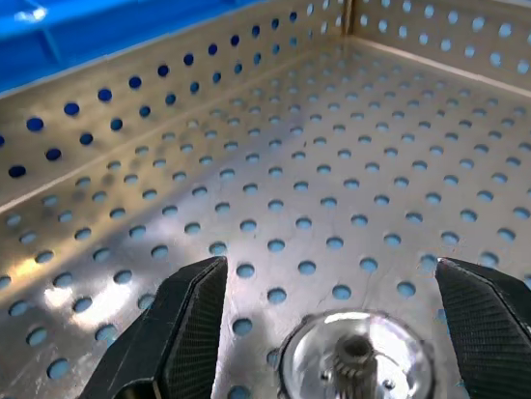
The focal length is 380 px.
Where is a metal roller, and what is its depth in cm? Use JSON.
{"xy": [355, 371], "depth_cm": 7.5}
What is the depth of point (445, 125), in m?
0.19
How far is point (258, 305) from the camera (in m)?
0.12
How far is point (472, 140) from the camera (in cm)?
18.4
